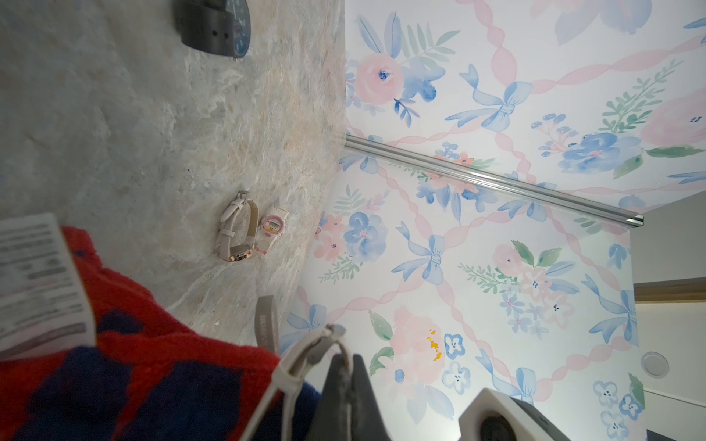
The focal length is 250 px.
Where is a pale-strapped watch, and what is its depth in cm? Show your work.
Location: (236, 253)
Edge pixels: (235, 260), (242, 191)
Span in the image = √((242 - 235)² + (260 - 191)²) = 69 px
Actual span ≈ 6.9 cm
Distance from the camera = focal length · actual span / span in the image = 250 · 6.9 / 69 = 25.0 cm
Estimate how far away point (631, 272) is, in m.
0.71
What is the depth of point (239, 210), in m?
0.26
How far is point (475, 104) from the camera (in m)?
0.57
